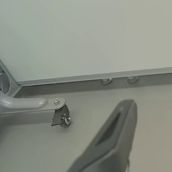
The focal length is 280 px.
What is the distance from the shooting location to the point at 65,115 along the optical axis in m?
0.853

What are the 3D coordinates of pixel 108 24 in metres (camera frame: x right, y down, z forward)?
(0.058, -0.163, 0.756)

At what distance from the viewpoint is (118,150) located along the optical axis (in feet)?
0.288

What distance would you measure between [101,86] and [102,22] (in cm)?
27.3

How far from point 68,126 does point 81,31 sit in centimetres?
28.0

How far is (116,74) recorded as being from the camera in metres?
0.859

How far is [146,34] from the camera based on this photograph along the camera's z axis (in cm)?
72.9

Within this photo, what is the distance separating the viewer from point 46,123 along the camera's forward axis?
36.71 inches

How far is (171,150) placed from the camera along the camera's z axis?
0.638 metres

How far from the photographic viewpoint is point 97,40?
802 millimetres

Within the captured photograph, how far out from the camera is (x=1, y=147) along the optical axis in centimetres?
93.1

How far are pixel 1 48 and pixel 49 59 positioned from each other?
5.84 inches

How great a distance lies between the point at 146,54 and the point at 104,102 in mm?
215

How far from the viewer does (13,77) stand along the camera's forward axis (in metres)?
1.022

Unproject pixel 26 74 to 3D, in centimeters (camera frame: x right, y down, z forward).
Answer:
(-17.8, -3.7, 99.3)

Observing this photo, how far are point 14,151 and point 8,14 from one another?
382 millimetres

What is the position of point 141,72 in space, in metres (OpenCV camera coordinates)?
(0.160, -0.039, 0.820)
